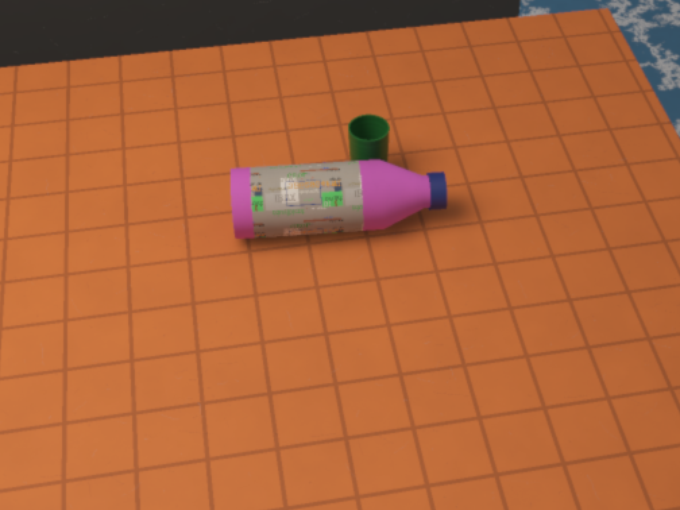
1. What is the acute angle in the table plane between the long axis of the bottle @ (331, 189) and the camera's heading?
87 degrees
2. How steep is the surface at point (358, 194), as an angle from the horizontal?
45 degrees
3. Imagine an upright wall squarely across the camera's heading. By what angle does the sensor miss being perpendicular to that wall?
44 degrees
